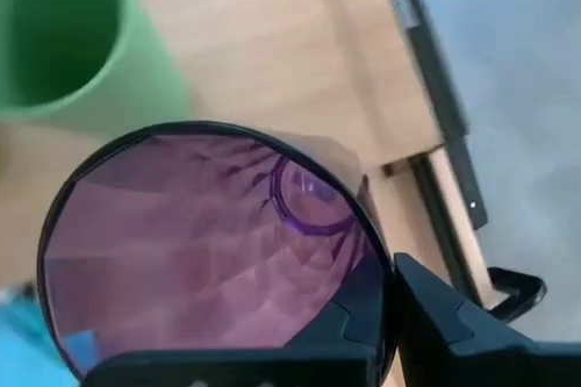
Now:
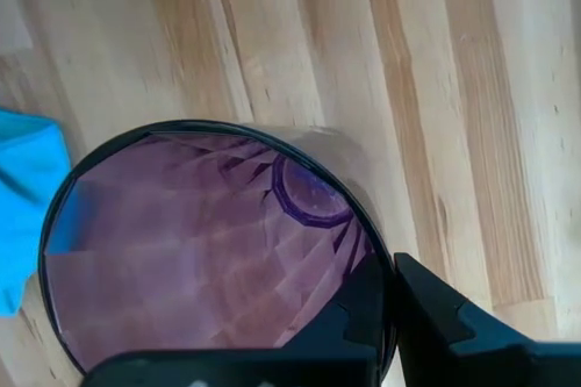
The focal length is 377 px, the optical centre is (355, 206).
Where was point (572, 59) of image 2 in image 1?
[409, 235]
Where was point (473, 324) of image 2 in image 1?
on the gripper
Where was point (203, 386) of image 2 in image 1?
on the gripper
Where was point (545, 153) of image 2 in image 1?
hidden
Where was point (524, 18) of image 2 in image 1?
[380, 217]
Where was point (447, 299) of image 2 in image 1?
on the gripper
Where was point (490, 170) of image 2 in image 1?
hidden
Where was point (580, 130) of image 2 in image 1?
hidden
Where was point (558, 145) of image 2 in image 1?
hidden
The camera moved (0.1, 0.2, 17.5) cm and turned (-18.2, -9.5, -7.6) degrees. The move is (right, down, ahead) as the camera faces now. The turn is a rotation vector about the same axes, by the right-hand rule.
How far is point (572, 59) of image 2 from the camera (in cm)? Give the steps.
Match in image 1: (409, 235)
Lens distortion: small
Corrected for the turn = (409, 235) rotated by (18.2, 9.5, 7.6) degrees = (481, 124)
Disparity in x = 481 - 572 = -91 px
Pixels from centre = 481 - 355 = 126 px
Depth = (focal length * move right - pixels from centre * move ahead) / disparity = (377 * 0.1 - 126 * 17.5) / (-91) = (37.7 - 2205) / (-91) = -2167.3 / (-91) = 23.8 cm
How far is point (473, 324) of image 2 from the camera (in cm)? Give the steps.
Match in image 1: it moves with the camera, so can't triangulate
Depth by eye ~ 6.5 cm
